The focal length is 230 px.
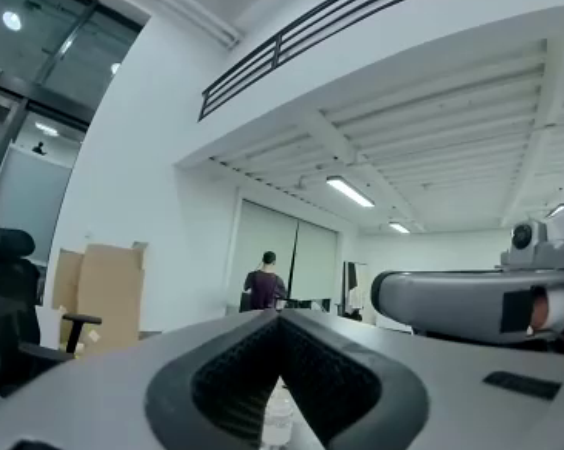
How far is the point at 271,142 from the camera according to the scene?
104.56 inches

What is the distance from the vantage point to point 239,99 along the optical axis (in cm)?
205.2

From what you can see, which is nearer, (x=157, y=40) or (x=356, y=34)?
(x=356, y=34)

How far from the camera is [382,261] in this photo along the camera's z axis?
625.1 cm

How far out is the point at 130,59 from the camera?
2.350 m

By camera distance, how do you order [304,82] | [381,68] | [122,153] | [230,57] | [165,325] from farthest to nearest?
1. [230,57]
2. [165,325]
3. [122,153]
4. [304,82]
5. [381,68]

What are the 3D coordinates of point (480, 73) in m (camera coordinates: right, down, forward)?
(1.476, -1.068, 1.193)

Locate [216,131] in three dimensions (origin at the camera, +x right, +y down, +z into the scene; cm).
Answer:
(-67.5, -95.2, 221.2)

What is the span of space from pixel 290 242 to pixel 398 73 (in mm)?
3984

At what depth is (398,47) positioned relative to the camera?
3.322 ft

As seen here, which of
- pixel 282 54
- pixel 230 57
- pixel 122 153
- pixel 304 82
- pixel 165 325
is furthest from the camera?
pixel 230 57

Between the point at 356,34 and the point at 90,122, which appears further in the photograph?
the point at 90,122

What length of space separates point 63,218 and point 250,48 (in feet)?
11.252

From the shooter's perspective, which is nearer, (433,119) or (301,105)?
(301,105)

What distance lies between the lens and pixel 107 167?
2.297 m

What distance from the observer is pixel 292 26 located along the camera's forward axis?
2.029m

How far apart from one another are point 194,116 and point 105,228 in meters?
2.023

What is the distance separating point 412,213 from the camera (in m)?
4.477

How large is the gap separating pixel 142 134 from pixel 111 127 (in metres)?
0.404

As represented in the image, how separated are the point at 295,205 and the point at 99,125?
3648 mm

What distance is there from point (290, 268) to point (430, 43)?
4.436m

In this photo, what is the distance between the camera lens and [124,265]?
2.417m

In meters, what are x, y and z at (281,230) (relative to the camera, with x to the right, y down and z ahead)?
(-0.015, 0.112, 4.690)
